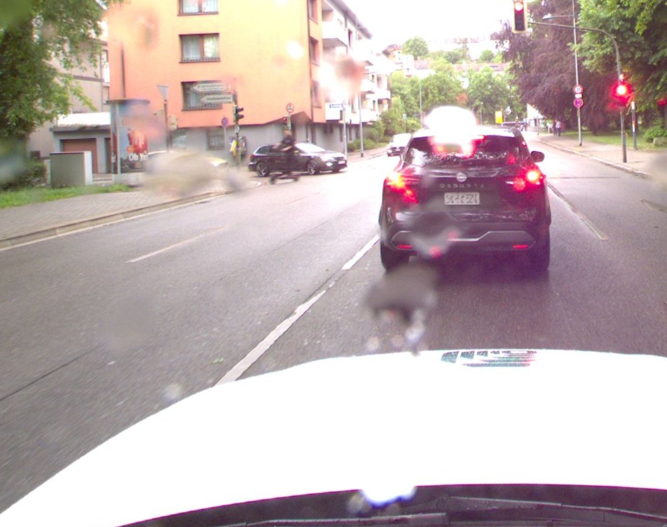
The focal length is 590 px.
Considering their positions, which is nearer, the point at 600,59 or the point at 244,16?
the point at 600,59

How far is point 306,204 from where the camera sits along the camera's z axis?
552 inches

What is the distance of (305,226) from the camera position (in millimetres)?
10236

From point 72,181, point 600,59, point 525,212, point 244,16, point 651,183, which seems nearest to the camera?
point 525,212

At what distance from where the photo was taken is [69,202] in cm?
1677

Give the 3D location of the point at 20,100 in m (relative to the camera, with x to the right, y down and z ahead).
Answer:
(-9.20, -5.04, 19.97)

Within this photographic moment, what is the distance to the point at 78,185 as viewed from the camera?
2190cm

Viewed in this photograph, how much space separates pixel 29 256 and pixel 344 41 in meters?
35.3

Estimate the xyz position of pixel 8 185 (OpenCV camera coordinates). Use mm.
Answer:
(-9639, -2614, 21012)

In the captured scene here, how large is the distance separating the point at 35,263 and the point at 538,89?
50218 millimetres

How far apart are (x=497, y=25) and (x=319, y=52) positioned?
31.9 m

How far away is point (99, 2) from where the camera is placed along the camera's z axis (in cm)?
1783

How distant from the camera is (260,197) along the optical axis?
16.6 m

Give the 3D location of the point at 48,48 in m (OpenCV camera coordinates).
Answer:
(-8.37, -6.51, 19.33)

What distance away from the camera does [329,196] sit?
50.7 feet

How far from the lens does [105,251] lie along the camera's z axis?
10.0 metres

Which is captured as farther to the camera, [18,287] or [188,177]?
[188,177]

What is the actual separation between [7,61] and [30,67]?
0.56 m

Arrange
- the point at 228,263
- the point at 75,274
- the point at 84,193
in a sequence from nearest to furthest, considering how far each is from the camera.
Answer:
the point at 228,263
the point at 75,274
the point at 84,193

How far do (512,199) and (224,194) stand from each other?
1417cm

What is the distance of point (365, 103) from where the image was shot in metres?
53.2

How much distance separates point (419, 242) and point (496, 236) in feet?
2.51

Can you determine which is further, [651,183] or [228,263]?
[651,183]
